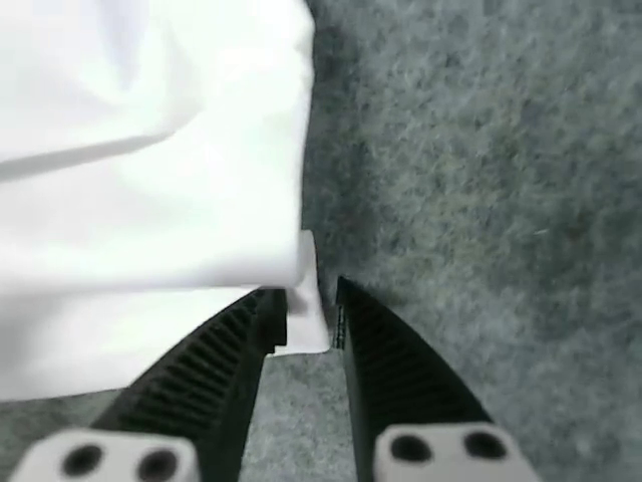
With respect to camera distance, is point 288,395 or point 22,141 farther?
point 288,395

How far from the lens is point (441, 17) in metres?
0.092

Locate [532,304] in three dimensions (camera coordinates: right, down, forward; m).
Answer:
(0.057, 0.018, 0.120)

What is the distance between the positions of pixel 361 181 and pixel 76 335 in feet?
0.307

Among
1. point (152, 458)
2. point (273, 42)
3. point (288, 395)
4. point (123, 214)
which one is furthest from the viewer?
point (288, 395)

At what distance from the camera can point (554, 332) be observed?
0.405 feet

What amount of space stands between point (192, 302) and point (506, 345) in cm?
8.7

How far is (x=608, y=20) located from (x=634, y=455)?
0.428ft

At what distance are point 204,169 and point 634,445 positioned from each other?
153 mm

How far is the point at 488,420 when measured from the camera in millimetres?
82

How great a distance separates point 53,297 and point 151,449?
70mm

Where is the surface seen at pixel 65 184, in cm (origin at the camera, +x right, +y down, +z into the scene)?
(-6.2, -1.2, 11.4)

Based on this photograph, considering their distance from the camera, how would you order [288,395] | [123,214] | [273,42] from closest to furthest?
[273,42]
[123,214]
[288,395]

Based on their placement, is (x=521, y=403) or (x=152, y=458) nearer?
(x=152, y=458)

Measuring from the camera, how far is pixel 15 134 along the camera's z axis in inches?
4.22

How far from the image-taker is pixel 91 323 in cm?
13.0

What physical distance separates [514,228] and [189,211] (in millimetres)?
80

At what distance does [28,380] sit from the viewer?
0.460 ft

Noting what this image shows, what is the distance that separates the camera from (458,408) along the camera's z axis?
0.279 ft

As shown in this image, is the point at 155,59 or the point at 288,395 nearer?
the point at 155,59

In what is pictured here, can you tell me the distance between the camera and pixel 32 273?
0.400 feet

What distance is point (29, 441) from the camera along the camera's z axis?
154mm

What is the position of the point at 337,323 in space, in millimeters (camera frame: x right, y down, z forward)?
(6, 24, 123)
